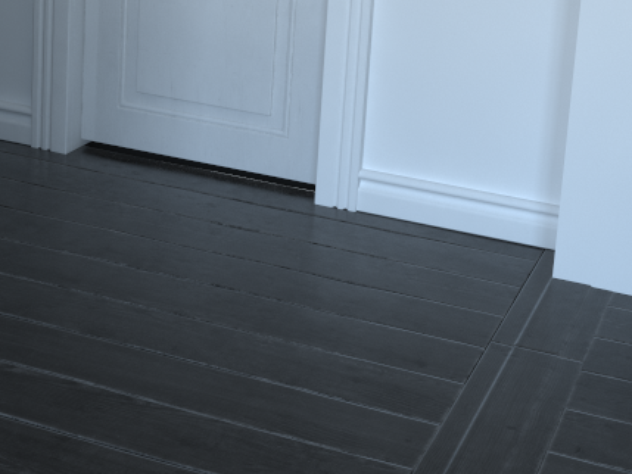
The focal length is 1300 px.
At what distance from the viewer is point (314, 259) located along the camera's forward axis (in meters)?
3.31

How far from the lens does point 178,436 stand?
254 centimetres

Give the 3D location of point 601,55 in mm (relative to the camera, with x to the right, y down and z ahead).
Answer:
(677, -423, 3032)

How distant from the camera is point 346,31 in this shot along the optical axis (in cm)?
344

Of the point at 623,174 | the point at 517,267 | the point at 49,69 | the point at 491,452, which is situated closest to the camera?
the point at 491,452

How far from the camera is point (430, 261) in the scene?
3339 mm

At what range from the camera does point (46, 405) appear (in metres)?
2.62

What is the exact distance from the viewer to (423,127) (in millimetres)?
3482

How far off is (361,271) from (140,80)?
1.01m

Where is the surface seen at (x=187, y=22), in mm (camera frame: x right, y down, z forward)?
(-370, -609, 3703)

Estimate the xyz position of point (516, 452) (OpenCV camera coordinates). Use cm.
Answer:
(38, 40, 254)

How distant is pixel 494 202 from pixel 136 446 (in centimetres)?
132

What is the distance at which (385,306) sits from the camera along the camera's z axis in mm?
3084

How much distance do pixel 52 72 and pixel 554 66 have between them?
1493mm

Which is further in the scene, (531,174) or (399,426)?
(531,174)

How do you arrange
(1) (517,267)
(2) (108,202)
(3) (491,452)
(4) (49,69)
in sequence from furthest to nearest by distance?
(4) (49,69), (2) (108,202), (1) (517,267), (3) (491,452)

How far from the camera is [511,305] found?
3146 millimetres

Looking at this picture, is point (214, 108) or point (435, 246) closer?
point (435, 246)

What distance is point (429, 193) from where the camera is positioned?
3536 mm

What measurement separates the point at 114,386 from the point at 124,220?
0.86m

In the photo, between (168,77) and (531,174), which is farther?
(168,77)

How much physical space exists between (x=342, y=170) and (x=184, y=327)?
0.83 metres

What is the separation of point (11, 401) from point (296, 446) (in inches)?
22.1
